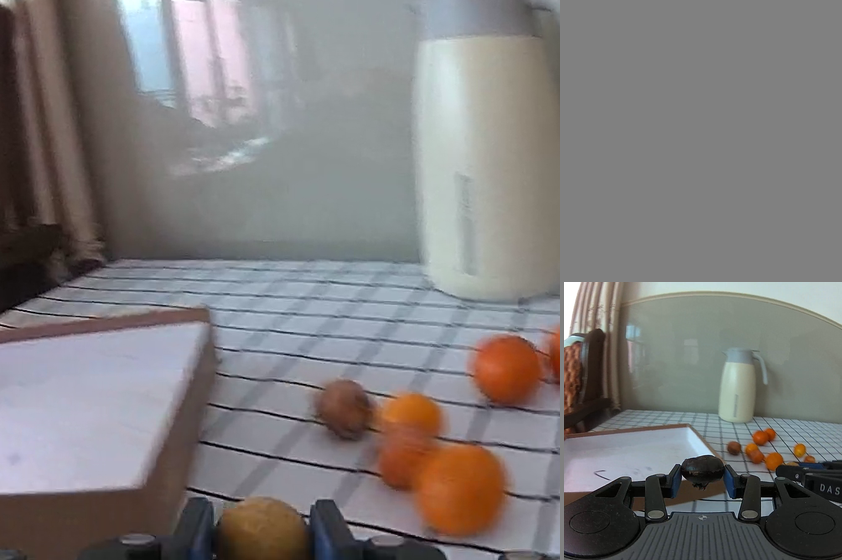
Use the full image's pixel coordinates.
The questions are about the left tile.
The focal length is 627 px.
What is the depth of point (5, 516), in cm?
23.9
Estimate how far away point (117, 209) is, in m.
0.825
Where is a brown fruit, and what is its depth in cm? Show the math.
Pixel: (344, 409)
Edge pixels: (322, 386), (368, 433)
Size in pixels = √((368 - 322)² + (433 - 386)²) = 66 px
Physical size ≈ 3.4 cm
Depth = focal length · physical size / size in pixels = 627 · 3.4 / 66 = 32.3 cm
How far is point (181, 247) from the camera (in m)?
0.795
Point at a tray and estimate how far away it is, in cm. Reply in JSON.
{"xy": [43, 400], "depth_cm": 41.8}
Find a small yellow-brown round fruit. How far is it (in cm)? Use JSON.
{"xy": [262, 547], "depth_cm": 11.7}
